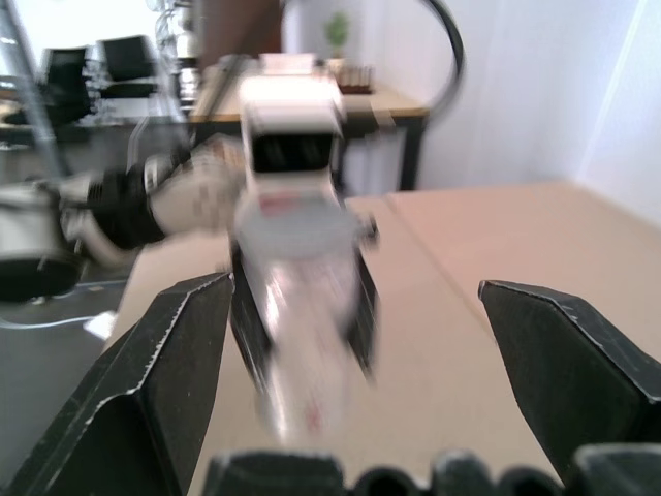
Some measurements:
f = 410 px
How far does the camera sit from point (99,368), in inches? 2.5in
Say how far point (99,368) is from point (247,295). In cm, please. 11.0cm
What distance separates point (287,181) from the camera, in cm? 20.9cm
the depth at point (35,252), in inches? 11.2in
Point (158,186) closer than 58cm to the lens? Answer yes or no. yes
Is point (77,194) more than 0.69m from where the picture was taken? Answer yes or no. no
